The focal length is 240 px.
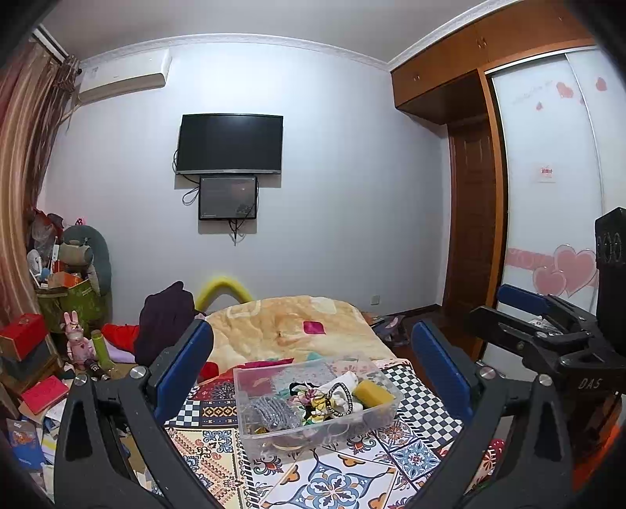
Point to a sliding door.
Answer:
(548,204)

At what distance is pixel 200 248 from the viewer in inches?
61.01

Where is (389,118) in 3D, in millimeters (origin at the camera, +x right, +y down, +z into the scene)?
(697, -1243, 1894)

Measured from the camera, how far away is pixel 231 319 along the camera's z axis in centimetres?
91.3

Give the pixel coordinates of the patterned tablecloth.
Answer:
[333,478]

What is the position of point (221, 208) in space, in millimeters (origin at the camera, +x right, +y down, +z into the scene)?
(-608, -296, 1490)

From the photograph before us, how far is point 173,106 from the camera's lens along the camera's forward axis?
1.30 metres

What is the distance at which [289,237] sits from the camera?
1.76 meters

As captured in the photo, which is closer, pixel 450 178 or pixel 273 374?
pixel 273 374

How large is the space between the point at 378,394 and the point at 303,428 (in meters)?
0.13

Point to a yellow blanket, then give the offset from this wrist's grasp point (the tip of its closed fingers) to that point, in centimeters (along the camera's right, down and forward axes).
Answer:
[297,325], offset (-6.3, 25.4, 79.6)

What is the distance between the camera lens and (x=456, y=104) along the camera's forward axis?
1555mm

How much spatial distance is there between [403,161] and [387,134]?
28.7cm

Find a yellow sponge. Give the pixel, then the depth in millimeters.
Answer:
[373, 392], 326 millimeters

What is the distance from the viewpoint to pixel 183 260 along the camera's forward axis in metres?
1.51

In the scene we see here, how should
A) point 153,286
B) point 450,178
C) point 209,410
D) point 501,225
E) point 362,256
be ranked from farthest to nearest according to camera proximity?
point 450,178 → point 362,256 → point 153,286 → point 501,225 → point 209,410

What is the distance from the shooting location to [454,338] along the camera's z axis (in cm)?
184.3

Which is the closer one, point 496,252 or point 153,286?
point 496,252

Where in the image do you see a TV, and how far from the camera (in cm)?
(230, 144), 143.9 cm

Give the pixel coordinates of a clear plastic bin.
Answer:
(385, 415)

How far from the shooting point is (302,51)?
1.53 meters

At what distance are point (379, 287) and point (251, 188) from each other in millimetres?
1375

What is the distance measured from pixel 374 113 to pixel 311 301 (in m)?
1.74
